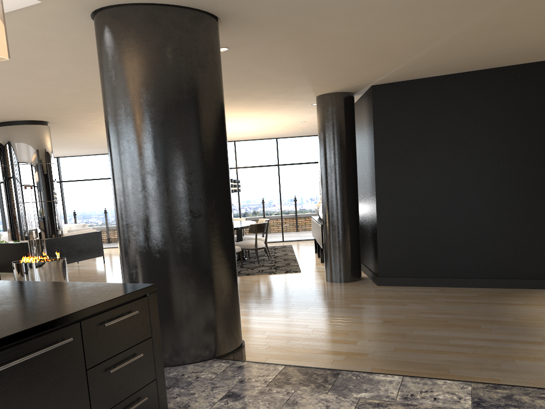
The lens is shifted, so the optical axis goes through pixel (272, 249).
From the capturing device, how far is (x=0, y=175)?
7445 millimetres

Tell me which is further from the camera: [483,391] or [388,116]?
[388,116]

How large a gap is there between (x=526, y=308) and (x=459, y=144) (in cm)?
220

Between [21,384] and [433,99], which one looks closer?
[21,384]

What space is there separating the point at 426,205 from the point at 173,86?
4.09 meters

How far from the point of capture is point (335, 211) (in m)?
6.85

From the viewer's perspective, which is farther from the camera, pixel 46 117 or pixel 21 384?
pixel 46 117

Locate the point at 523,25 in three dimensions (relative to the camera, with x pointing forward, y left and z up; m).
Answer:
(4.13, -2.21, 1.97)

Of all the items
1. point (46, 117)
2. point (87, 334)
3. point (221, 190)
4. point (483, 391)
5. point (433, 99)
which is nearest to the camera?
point (87, 334)

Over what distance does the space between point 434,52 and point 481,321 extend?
9.15ft

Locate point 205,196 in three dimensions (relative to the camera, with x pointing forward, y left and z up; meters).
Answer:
(3.42, 0.49, 0.38)

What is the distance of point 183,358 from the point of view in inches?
136

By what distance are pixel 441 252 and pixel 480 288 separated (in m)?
0.66

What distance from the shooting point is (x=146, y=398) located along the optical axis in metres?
2.06

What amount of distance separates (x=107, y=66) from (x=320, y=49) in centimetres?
211

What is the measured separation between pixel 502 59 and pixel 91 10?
4421 mm

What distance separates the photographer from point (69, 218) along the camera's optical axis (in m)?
13.8

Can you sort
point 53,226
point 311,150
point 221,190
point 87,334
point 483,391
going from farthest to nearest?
point 311,150 → point 53,226 → point 221,190 → point 483,391 → point 87,334

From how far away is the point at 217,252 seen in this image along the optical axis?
3.51 m

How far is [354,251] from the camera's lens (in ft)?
22.8

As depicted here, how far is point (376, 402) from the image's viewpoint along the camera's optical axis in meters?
2.68

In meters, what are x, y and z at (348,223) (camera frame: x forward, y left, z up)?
(6.86, -1.12, 0.38)

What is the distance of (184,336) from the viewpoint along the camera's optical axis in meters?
3.44
